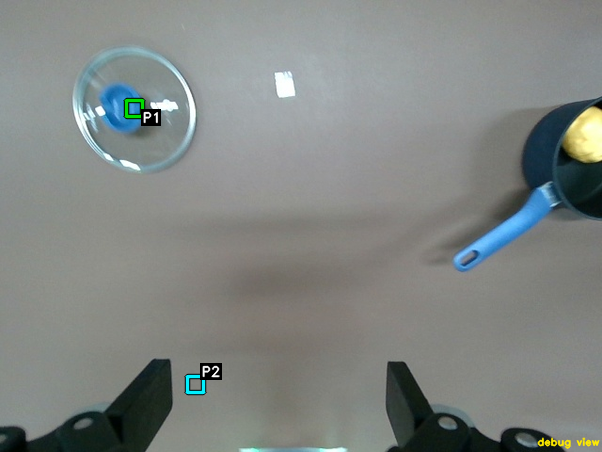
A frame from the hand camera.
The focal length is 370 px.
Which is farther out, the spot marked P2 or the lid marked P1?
the spot marked P2
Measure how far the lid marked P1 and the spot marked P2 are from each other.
46.8 cm
